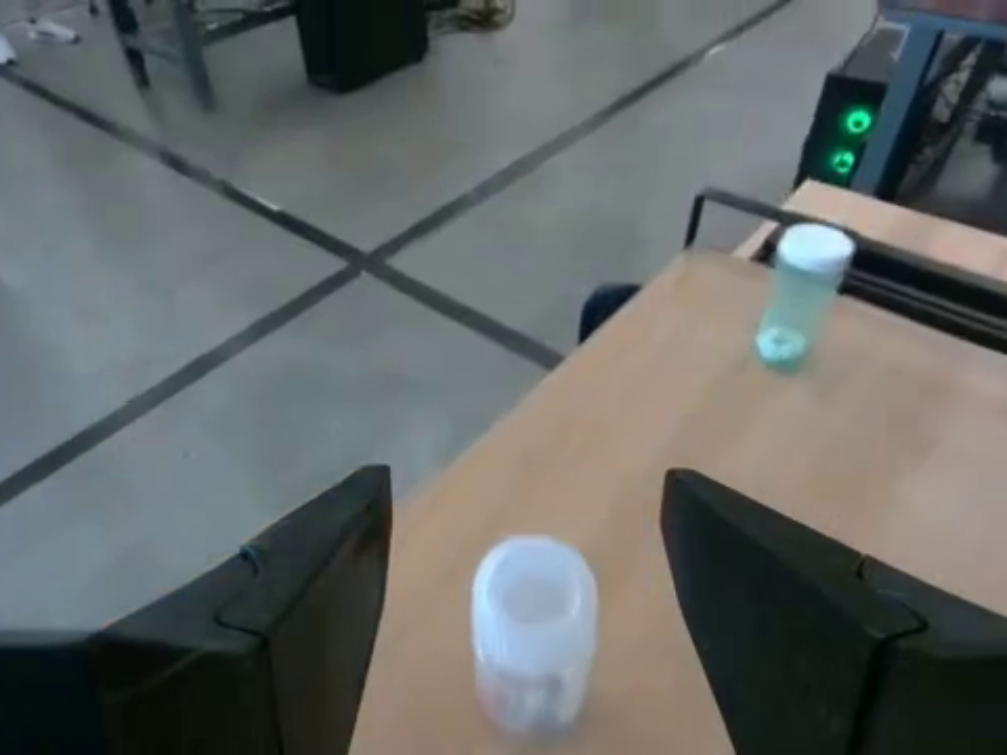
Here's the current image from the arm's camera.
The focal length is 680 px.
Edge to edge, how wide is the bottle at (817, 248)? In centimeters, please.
2.5
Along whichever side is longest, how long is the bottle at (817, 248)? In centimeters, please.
6.7
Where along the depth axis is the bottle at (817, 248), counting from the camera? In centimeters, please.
27.2
